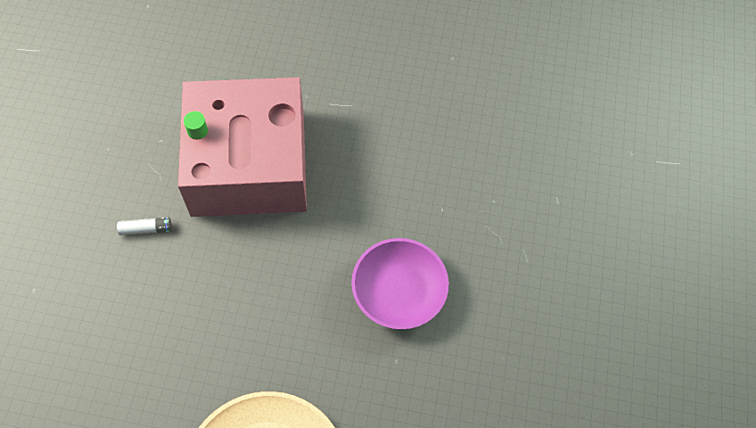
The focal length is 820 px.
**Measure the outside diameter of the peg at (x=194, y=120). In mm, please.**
20 mm.

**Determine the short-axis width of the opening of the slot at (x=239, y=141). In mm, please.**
21 mm.

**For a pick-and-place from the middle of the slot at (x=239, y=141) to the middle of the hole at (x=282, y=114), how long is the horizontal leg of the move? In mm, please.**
50 mm.

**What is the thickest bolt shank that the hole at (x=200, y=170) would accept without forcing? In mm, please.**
18 mm.

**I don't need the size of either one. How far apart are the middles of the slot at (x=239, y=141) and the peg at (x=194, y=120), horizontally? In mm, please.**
43 mm.

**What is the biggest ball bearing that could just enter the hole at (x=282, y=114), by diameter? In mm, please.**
27 mm.

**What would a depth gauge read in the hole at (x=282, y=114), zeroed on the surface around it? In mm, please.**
9 mm.

